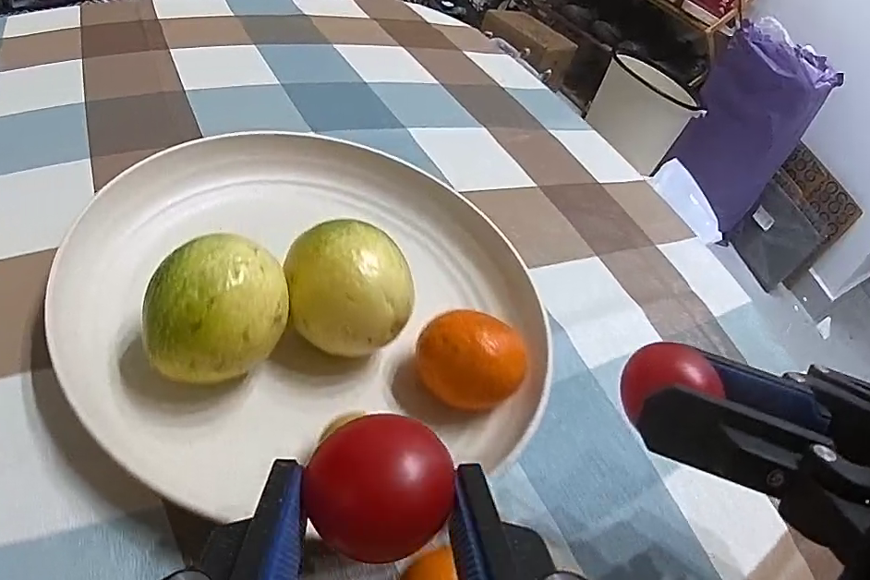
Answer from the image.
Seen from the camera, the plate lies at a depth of 0.182 meters.
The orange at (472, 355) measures 0.041 meters across.
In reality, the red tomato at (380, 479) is 0.030 meters wide.
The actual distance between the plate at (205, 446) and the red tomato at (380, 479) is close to 0.098 meters.
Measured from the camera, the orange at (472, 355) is 0.195 meters away.
